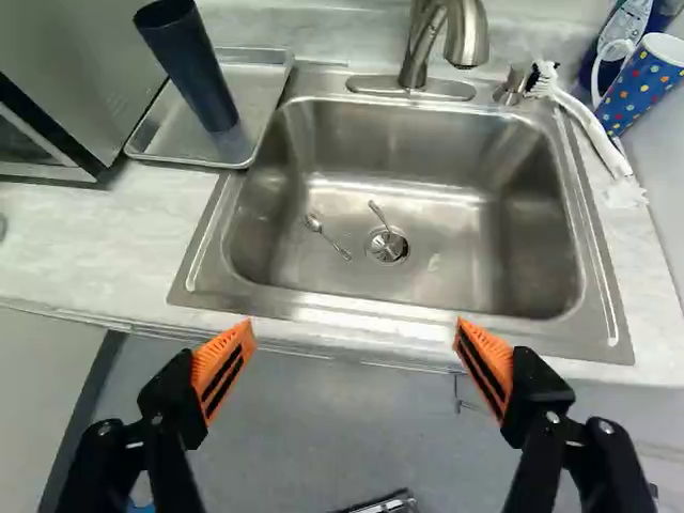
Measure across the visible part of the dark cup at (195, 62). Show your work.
True span ≈ 7.7 cm
Endpoints: (170, 78), (213, 52)
Span in pixels = √((213 − 170)² + (78 − 52)²) = 50 px
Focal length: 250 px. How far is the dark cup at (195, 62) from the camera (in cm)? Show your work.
Depth = focal length × true span ÷ span in pixels = 250 × 7.7 ÷ 50 = 38.5 cm
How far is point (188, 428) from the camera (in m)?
0.112
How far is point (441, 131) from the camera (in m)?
0.542
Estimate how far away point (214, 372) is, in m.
0.131
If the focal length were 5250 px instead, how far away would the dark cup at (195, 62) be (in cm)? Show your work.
Depth = focal length × true span ÷ span in pixels = 5250 × 7.7 ÷ 50 = 808.5 cm
